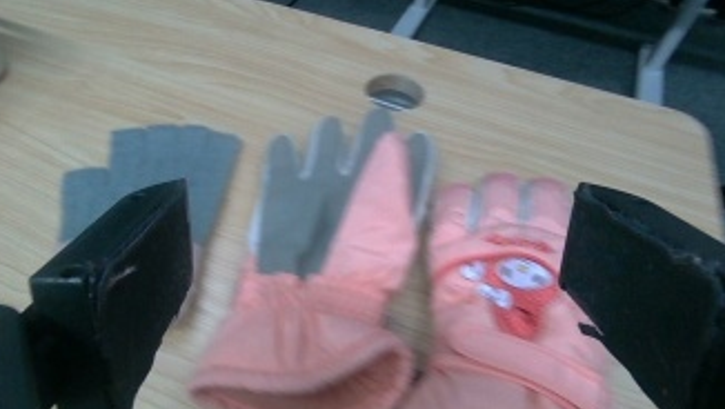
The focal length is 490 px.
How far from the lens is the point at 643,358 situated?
3.10 inches

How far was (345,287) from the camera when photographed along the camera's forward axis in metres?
0.242

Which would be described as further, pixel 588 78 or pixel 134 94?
pixel 588 78

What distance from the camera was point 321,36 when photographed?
0.454 m

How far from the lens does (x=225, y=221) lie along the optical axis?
0.308 metres

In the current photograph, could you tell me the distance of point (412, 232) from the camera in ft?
0.855

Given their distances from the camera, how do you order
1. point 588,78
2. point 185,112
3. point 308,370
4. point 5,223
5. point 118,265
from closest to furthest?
point 118,265 → point 308,370 → point 5,223 → point 185,112 → point 588,78

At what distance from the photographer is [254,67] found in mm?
413

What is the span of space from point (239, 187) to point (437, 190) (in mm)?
137

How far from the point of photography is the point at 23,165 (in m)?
0.319

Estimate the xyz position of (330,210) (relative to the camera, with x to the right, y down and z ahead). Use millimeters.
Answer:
(-19, 3, 276)

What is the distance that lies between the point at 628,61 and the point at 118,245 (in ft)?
5.978

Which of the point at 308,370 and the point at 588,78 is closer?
the point at 308,370

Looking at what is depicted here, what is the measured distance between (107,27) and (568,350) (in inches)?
17.94

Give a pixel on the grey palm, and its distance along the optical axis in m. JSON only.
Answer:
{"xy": [296, 223], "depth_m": 0.268}

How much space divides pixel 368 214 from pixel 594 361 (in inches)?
4.95

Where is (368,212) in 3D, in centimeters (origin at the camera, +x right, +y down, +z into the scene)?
(0.2, 0.4, 26.4)

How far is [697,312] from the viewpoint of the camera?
0.068m
